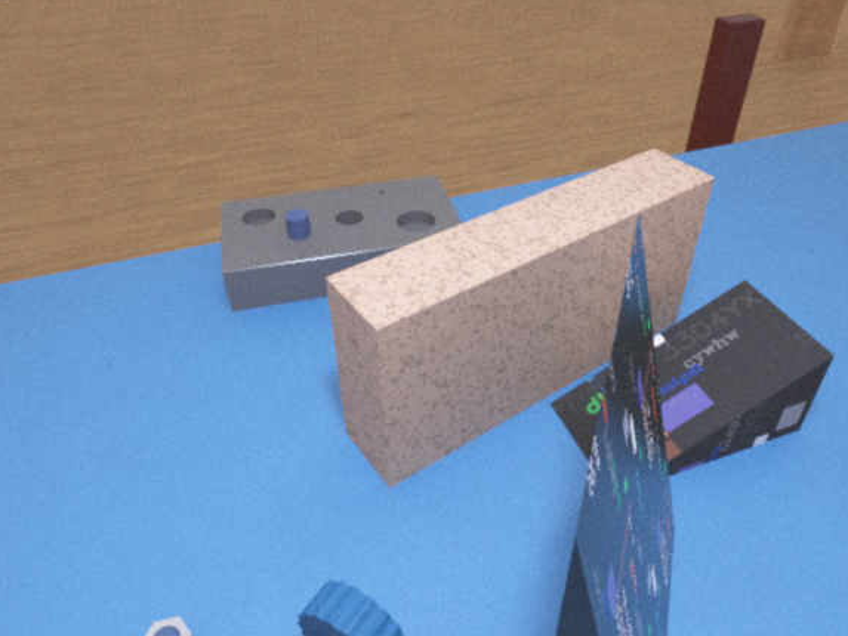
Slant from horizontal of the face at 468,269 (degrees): 0
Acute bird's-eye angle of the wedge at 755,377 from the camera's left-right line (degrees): 19
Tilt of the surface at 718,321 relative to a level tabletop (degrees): 25
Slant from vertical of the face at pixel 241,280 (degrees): 0
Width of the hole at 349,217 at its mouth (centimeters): 2
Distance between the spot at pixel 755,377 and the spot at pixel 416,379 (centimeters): 20
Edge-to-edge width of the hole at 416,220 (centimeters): 3
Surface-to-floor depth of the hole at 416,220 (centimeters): 1
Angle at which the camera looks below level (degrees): 40
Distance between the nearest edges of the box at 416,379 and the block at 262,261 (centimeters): 9
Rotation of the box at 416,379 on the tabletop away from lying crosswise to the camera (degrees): 34
